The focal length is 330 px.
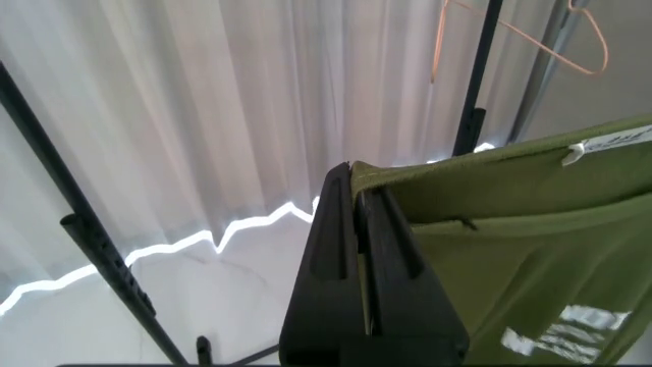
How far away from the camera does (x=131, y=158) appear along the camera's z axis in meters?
1.121

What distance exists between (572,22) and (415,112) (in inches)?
27.51

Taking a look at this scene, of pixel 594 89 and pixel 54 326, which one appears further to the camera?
pixel 594 89

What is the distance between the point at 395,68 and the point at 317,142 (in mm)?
438

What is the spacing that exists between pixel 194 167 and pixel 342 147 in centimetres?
58.8

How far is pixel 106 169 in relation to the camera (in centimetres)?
112.1

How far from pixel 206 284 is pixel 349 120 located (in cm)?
85.8

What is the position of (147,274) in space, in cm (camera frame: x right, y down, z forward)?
(-69.3, 34.5, 128.1)

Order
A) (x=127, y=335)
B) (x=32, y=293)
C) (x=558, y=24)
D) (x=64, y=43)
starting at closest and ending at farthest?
(x=64, y=43), (x=127, y=335), (x=32, y=293), (x=558, y=24)

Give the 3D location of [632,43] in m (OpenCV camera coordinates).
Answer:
(1.071, -0.500, 1.154)

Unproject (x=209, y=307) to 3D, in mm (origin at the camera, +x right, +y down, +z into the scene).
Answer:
(-410, 430, 1169)

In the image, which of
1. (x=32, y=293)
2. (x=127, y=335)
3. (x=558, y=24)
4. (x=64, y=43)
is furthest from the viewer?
(x=558, y=24)

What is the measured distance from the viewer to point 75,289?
1.236 metres

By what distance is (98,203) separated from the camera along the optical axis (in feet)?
3.804

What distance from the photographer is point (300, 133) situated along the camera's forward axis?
1.298 meters

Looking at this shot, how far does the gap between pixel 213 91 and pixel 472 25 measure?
1.063 metres

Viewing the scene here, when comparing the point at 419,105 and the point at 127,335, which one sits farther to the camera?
the point at 419,105

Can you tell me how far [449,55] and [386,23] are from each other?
35.6cm

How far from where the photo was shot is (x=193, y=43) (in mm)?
998

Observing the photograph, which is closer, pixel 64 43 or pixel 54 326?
pixel 64 43

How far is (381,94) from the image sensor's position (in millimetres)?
1389

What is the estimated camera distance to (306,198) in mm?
1469

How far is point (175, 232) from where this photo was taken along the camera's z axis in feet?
4.468
